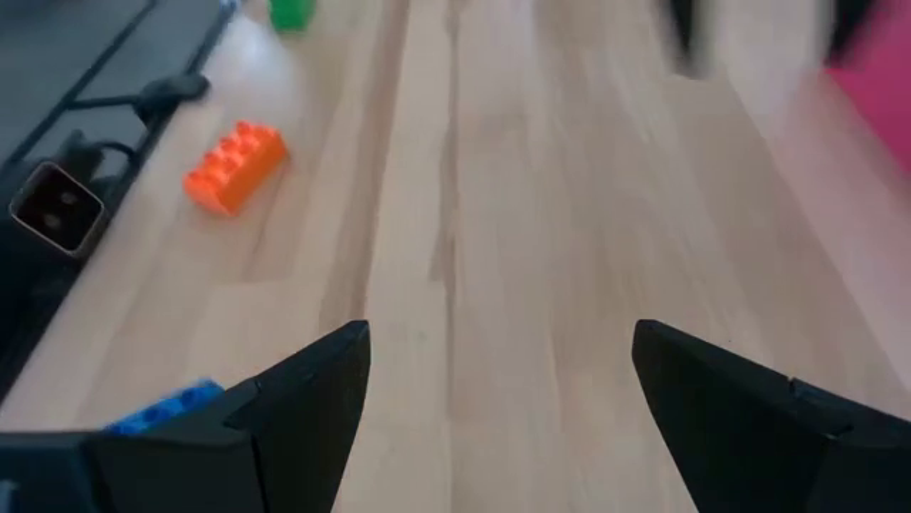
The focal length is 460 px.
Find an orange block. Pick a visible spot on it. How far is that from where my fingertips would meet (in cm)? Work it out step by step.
Where the fingertips would meet: pixel (501, 338), depth ≈ 10.9 cm
Orange block: pixel (235, 166), depth ≈ 28.6 cm
Forward = object depth - fingertip depth = 28.6 - 10.9 = 17.7 cm
Right of the fingertips ≈ -14.8 cm
Down from the fingertips ≈ -7.7 cm
Distance = sqrt(forward^2 + right^2 + down^2) = sqrt(17.7^2 + (-14.8)^2 + (-7.7)^2) = 24.3 cm
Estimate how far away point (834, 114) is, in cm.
27.1
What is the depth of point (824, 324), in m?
0.199
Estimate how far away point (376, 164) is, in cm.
29.6
